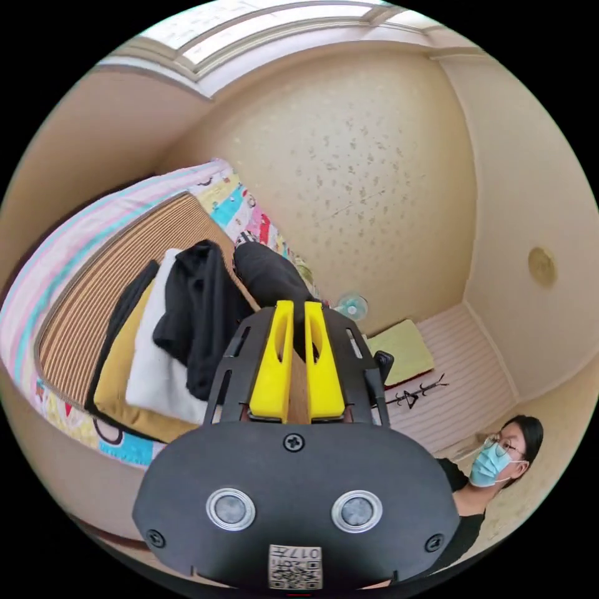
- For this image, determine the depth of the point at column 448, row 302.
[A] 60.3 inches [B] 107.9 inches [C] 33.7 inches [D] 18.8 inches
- [B]
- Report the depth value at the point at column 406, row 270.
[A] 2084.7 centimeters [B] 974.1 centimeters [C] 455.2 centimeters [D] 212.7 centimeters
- [D]
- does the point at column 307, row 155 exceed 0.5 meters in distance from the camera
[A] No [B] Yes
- [B]
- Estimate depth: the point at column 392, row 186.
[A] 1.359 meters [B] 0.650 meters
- [A]
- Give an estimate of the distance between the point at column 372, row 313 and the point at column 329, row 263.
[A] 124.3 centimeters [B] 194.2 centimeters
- [A]
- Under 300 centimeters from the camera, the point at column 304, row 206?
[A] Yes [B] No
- [A]
